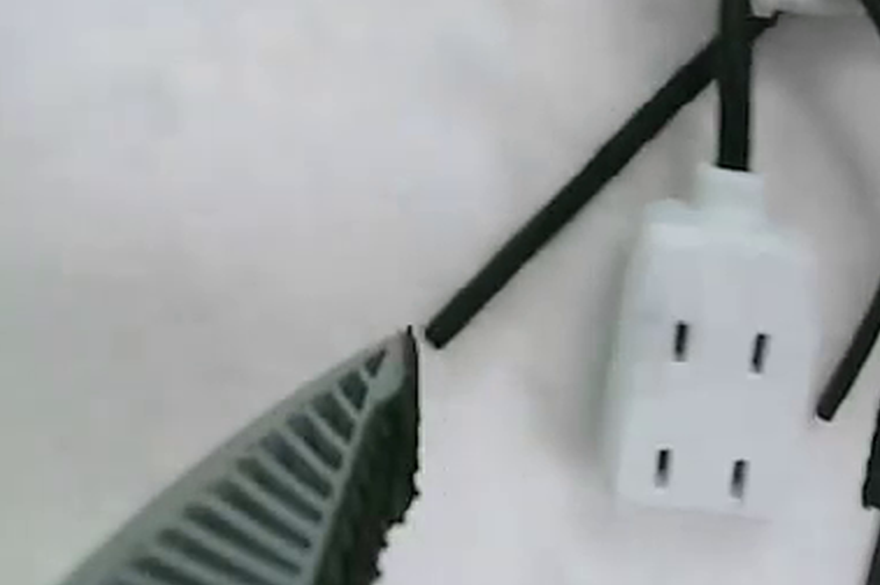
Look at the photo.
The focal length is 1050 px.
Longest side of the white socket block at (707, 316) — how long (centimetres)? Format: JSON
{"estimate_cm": 5.5}
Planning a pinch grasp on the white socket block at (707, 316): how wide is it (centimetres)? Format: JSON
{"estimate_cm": 3.1}
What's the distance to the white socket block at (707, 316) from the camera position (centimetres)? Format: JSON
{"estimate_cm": 16.2}
